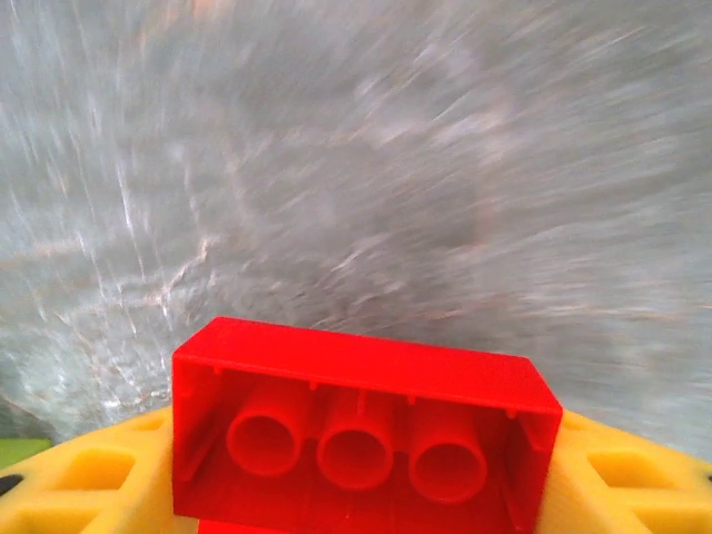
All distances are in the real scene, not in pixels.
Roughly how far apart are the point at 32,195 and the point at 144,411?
76mm

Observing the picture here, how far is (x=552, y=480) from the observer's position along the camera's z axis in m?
0.065

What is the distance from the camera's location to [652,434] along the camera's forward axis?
11.6 centimetres

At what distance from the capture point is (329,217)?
0.122 metres

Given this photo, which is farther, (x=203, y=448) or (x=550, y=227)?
(x=550, y=227)

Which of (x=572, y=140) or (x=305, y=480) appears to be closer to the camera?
(x=305, y=480)

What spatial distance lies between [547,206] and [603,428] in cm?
5.8

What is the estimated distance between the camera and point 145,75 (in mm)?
125

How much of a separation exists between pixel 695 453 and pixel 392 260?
96mm

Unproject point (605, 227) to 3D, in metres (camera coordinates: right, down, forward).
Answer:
(0.064, -0.009, 0.113)

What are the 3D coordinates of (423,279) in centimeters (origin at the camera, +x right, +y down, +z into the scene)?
(1.7, 0.5, 12.0)

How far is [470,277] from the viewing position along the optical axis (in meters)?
0.119

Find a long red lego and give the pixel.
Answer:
(362, 429)

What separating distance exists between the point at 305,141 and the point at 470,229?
5.1 centimetres

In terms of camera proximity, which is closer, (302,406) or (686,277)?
(302,406)

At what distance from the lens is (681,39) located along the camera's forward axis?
10.6cm

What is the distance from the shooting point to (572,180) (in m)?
0.113

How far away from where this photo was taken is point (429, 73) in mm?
115
